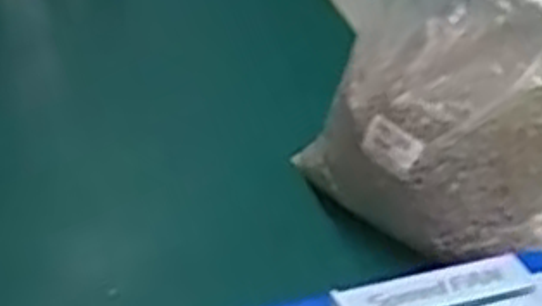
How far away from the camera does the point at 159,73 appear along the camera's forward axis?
1.190 metres

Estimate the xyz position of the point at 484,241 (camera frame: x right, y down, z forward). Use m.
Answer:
(0.118, 0.049, 0.607)

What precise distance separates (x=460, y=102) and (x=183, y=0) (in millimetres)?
557

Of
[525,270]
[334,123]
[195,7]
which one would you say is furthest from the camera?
[195,7]

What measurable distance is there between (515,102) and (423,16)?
0.075 metres

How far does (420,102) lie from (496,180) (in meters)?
0.059

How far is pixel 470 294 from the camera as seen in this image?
21.28 inches

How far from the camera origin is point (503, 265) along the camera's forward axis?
1.849ft

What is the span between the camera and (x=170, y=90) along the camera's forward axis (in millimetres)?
1201

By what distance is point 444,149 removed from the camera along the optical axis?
59.0 centimetres

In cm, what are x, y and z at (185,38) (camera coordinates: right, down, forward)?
(-8.9, -11.9, 112.4)

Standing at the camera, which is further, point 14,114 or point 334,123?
point 14,114

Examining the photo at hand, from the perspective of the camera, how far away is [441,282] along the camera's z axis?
54.9 cm

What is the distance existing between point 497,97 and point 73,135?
1.418ft

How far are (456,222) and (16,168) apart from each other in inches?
17.01

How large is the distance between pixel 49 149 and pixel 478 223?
42.7 cm

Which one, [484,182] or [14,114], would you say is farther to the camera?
[14,114]

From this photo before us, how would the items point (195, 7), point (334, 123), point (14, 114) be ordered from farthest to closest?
point (195, 7)
point (14, 114)
point (334, 123)

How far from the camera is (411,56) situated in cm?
61.2

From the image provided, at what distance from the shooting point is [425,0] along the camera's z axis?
2.082ft

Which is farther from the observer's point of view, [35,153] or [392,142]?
[35,153]

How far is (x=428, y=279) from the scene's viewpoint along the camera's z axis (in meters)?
0.550

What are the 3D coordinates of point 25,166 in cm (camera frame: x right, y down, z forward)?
(-20.6, 1.2, 89.9)
